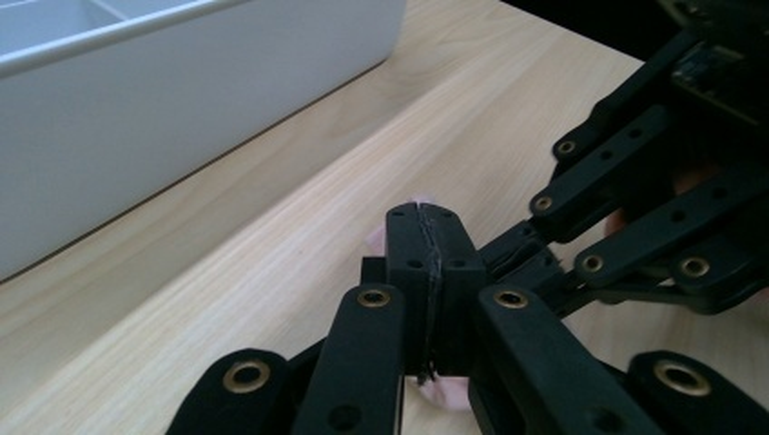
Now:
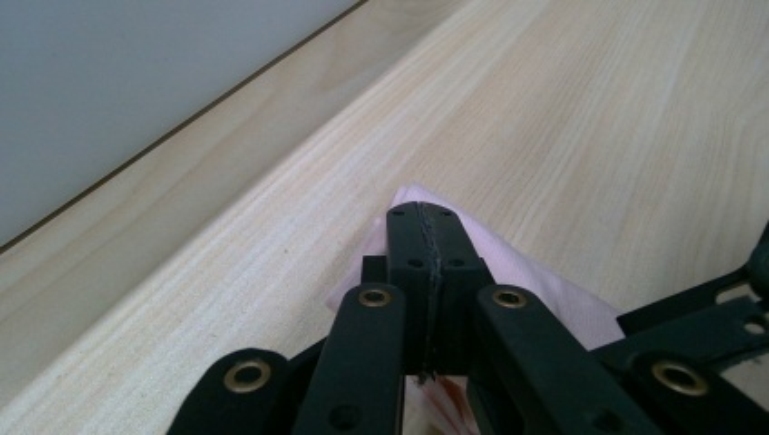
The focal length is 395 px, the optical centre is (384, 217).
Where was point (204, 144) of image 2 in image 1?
[238, 170]
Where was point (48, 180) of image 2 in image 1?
[127, 185]
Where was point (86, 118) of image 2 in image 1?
[163, 142]
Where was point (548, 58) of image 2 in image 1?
[509, 125]
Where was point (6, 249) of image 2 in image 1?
[86, 236]
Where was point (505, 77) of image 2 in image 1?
[474, 136]
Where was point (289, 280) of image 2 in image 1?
[302, 273]
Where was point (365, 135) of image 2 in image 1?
[364, 172]
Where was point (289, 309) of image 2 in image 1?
[302, 293]
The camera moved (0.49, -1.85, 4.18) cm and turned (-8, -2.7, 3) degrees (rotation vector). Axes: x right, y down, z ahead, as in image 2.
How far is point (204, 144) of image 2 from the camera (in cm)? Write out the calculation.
In image 1: (238, 170)
Lens distortion: small
With the camera's turn undone = (238, 170) rotated by (8, 2.7, -3) degrees = (252, 121)
Parallax in x = 252 - 204 = 48 px
Pixels from centre = 252 - 384 = -132 px
Depth = (focal length · move right - pixels from centre · move ahead) / parallax = (395 · 0.49 - (-132) · 4.18) / 48 = (193.55 - (-551.76)) / 48 = 745.31 / 48 = 15.5 cm
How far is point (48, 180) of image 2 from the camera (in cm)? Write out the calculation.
In image 1: (127, 185)
Lens distortion: small
With the camera's turn undone = (127, 185) rotated by (8, 2.7, -3) degrees = (146, 143)
Parallax in x = 146 - 48 = 98 px
Pixels from centre = 146 - 384 = -238 px
Depth = (focal length · move right - pixels from centre · move ahead) / parallax = (395 · 0.49 - (-238) · 4.18) / 98 = (193.55 - (-994.84)) / 98 = 1188.39 / 98 = 12.1 cm
